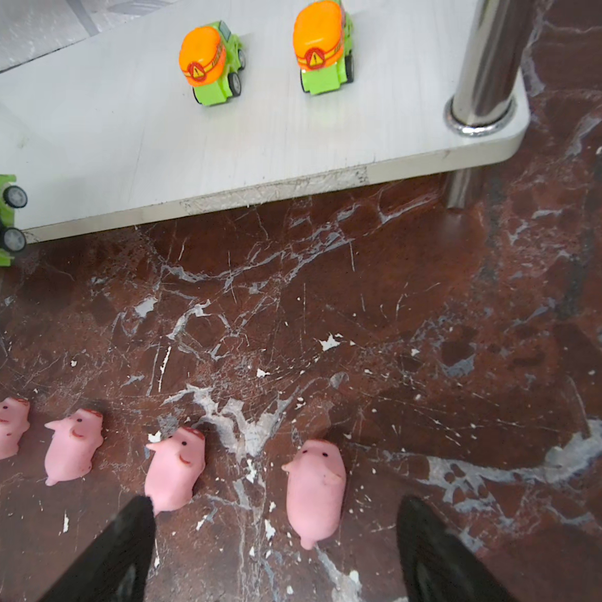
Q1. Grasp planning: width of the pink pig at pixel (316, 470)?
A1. About 1.2 inches

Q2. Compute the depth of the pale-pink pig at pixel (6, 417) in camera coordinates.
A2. About 10.9 inches

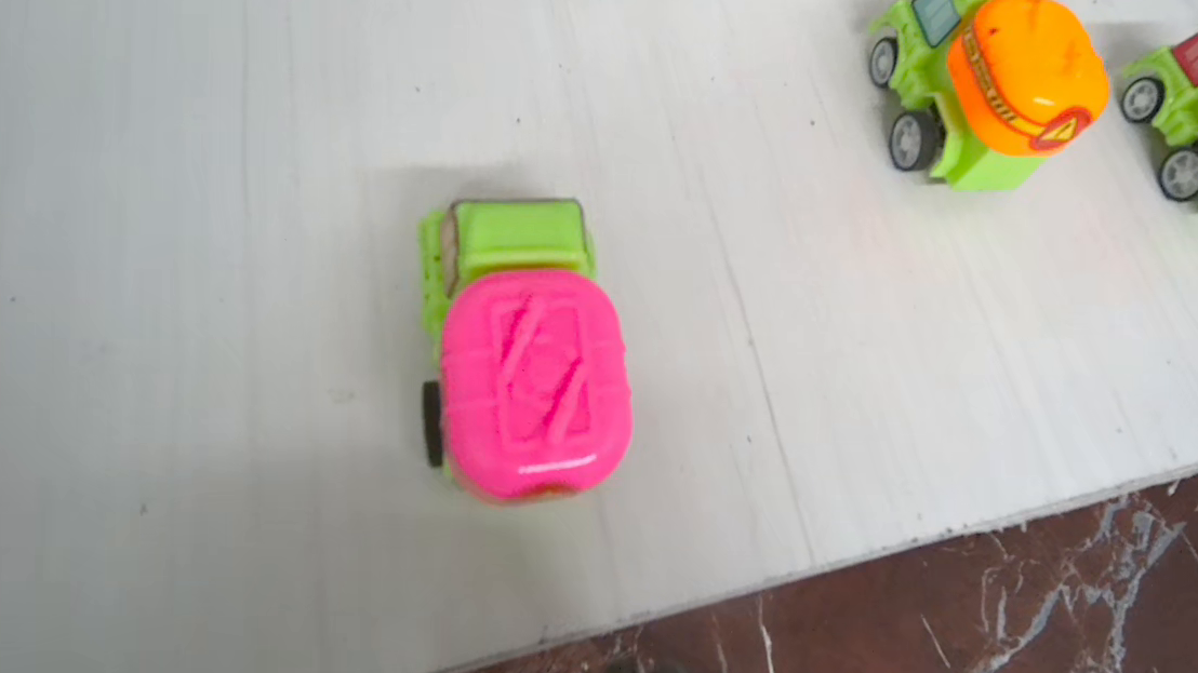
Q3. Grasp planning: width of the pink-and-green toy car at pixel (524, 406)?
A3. About 1.0 inches

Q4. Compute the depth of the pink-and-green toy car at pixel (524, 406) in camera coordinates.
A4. About 3.8 inches

